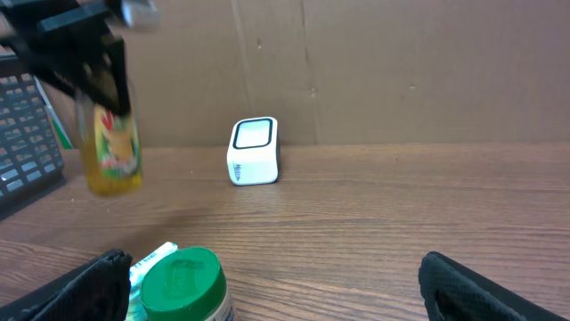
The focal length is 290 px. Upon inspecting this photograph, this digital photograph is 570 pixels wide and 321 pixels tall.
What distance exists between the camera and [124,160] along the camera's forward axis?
321 mm

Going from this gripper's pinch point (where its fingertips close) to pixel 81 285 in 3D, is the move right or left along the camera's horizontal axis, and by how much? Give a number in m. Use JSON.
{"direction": "left", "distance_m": 0.051}

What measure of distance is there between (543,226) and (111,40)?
508 mm

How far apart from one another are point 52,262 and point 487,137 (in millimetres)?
750

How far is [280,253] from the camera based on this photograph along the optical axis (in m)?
0.36

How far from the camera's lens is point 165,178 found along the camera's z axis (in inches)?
23.72

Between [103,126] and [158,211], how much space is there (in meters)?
0.23

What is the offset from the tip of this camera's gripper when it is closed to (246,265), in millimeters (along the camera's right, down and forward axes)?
(-44, 94, 256)

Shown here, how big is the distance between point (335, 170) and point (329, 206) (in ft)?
0.36

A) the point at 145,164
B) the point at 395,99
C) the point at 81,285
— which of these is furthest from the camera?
the point at 145,164

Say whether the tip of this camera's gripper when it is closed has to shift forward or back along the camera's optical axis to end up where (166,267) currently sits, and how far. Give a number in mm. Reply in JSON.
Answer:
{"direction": "forward", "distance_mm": 153}

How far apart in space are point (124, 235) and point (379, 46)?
53.8 cm

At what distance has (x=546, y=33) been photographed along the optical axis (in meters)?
0.45

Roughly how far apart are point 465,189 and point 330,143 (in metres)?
0.29

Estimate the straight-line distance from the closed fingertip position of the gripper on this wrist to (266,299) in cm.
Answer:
23.7

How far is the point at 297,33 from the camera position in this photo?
1.841 ft

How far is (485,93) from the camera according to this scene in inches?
19.98

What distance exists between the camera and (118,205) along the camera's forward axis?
1.733ft

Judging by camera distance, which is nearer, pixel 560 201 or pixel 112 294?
pixel 112 294

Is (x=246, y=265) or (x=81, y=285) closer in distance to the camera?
(x=81, y=285)

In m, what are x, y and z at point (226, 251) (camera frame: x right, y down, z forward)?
(-0.073, 0.121, 0.377)

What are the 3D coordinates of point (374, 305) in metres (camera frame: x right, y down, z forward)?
(0.089, 0.142, 0.278)

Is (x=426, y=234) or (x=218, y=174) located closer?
(x=426, y=234)

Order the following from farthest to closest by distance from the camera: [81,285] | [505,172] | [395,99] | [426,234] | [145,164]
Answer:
[145,164], [395,99], [505,172], [426,234], [81,285]

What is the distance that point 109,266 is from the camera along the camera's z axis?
0.275ft

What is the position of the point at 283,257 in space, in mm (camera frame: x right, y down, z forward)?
(1, 120, 354)

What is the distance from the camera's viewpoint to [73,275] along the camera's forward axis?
0.238 ft
